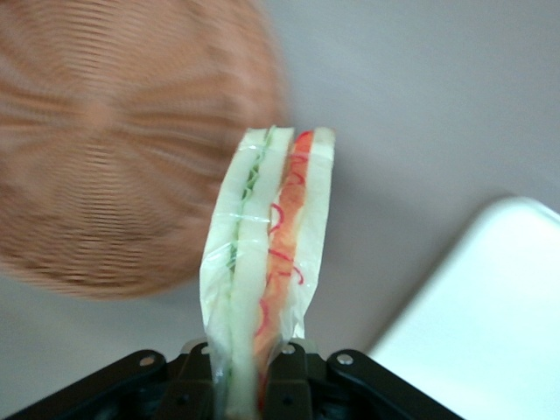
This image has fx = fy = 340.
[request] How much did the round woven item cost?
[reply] Can't tell from the photo.
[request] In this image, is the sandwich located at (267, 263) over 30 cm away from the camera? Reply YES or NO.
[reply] NO
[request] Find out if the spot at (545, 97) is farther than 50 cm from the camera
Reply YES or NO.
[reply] NO
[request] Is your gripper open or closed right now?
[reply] It is closed around a wrapped sandwich.
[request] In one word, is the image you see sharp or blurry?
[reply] Blurry
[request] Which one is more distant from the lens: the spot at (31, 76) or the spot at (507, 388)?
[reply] spot at (507, 388)
